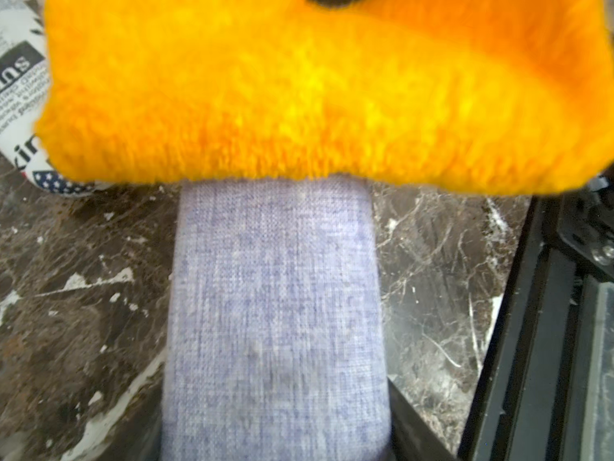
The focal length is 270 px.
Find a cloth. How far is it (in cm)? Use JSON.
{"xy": [276, 394], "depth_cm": 6.5}
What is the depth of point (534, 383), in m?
0.167
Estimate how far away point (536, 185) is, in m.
0.061
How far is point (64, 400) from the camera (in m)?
0.120
